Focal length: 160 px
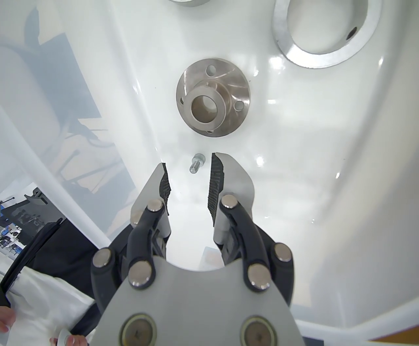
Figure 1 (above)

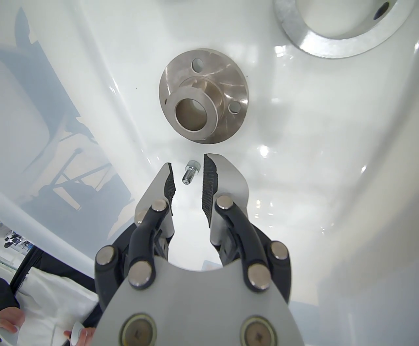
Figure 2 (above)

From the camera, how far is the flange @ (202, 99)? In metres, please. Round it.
0.08
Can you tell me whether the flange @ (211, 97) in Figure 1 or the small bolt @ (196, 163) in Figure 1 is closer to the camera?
flange
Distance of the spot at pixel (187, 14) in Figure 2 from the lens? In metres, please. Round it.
0.07
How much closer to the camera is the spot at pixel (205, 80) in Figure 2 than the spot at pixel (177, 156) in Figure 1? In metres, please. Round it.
0.09
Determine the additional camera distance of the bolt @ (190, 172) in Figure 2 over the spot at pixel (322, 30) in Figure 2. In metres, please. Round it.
0.07
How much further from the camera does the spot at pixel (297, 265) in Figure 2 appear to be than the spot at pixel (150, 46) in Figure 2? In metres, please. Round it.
0.12
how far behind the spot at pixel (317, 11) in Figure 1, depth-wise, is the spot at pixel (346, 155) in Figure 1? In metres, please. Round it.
0.04
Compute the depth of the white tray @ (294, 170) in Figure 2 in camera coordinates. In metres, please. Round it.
0.11
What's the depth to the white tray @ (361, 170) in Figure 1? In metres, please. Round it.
0.12
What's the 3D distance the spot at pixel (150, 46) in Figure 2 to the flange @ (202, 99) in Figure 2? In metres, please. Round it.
0.05
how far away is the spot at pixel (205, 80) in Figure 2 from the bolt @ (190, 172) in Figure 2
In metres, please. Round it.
0.08
